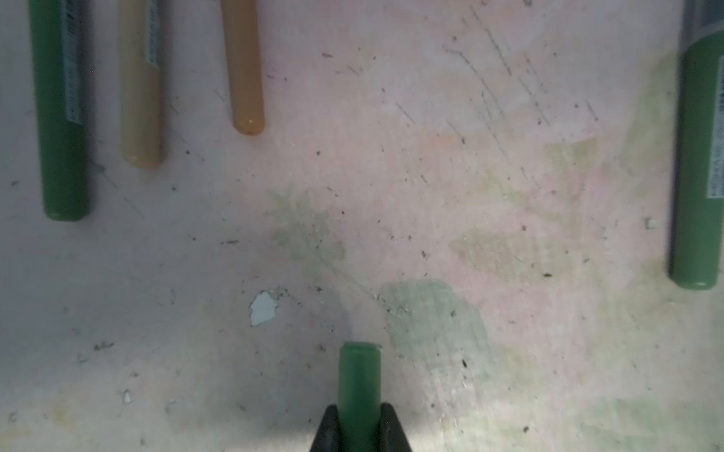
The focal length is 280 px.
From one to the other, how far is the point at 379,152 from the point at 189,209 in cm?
7.2

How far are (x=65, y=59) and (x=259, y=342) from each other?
11.0 cm

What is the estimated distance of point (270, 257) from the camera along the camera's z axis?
4.02 inches

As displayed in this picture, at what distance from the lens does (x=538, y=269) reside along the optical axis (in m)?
0.105

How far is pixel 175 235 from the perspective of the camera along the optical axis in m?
0.101

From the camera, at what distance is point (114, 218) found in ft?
0.331

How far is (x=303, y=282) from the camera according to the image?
0.102 m

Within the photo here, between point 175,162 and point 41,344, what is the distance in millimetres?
81

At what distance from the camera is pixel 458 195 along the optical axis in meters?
0.105

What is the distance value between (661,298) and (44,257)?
231 millimetres

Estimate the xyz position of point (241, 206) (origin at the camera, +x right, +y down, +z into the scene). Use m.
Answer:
(-0.044, -0.006, 0.102)

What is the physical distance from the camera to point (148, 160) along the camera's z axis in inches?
3.82

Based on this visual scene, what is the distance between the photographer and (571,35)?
108 millimetres

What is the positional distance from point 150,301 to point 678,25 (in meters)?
0.212

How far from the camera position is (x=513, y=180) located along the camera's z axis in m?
0.106

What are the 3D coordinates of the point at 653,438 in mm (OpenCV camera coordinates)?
(115, 78, 104)

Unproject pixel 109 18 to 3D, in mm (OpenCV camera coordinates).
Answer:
(-88, -67, 104)

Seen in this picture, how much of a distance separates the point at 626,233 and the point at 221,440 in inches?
6.67
